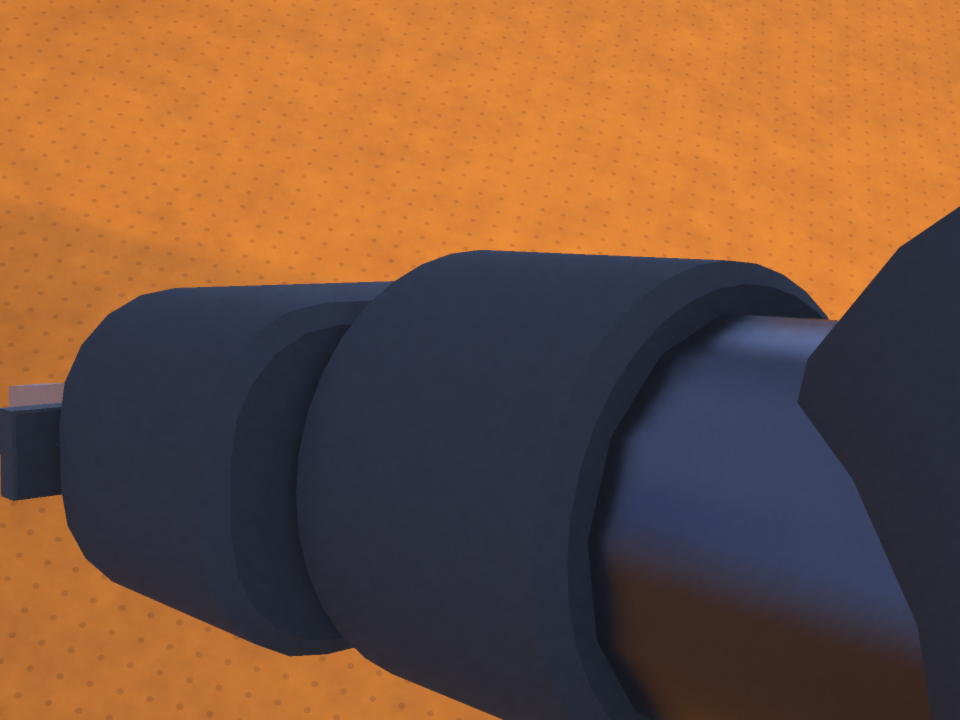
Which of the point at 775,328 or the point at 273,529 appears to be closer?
the point at 775,328

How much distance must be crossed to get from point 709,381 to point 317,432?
63mm

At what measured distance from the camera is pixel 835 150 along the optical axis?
6.662 ft

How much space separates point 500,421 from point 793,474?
0.04 m

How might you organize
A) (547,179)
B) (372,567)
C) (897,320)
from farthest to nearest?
(547,179)
(372,567)
(897,320)

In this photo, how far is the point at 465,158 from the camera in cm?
186.3

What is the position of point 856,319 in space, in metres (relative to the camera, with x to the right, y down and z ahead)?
(0.039, -0.004, 0.146)

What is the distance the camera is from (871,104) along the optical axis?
2.13 meters

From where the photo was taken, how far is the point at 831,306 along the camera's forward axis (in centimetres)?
179.7

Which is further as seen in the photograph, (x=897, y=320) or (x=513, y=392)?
(x=513, y=392)

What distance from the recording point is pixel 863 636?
5.62 inches

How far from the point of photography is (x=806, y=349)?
166 mm

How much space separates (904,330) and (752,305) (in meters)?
0.05

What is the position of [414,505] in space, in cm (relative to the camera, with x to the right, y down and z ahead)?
(-0.9, 1.9, 18.6)

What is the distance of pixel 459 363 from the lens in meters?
0.19

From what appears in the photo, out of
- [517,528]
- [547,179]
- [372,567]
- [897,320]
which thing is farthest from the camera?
[547,179]

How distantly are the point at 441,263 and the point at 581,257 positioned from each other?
0.02 m

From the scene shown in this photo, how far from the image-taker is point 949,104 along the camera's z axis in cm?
216.9

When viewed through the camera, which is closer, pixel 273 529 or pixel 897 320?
pixel 897 320

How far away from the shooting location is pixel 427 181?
181.7 centimetres

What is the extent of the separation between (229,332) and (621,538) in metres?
0.07

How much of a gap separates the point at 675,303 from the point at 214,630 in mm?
1204

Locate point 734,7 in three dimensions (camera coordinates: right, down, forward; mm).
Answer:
(405, -561, 2244)
